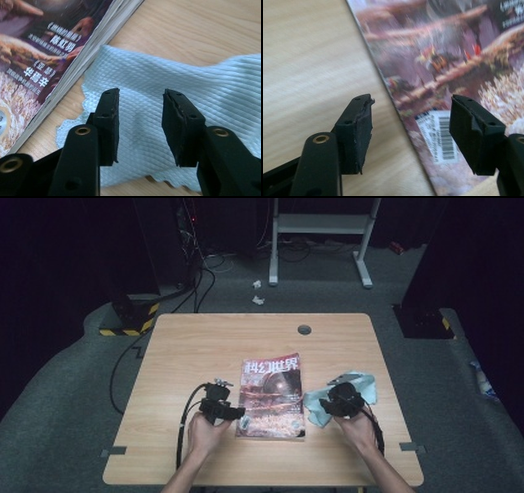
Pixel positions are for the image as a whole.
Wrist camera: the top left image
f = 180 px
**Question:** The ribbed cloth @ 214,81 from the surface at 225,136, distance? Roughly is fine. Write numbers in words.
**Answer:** Eight centimetres

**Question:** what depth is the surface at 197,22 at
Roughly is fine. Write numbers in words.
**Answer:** Seventeen centimetres

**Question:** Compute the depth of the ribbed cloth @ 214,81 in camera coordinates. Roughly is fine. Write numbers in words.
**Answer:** Fourteen centimetres

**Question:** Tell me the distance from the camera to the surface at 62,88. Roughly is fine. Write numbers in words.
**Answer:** Fourteen centimetres

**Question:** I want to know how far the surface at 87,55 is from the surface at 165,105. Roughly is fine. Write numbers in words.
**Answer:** Eight centimetres

